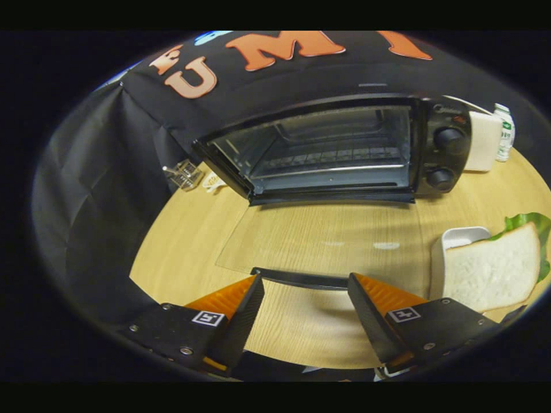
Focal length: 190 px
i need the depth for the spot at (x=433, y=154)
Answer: The depth is 6.1in.
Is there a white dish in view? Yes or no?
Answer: Yes
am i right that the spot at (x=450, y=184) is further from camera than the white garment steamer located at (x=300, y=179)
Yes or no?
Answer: No white garment steamer in view, so I can't say.
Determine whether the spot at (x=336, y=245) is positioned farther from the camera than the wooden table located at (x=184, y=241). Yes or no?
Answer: No
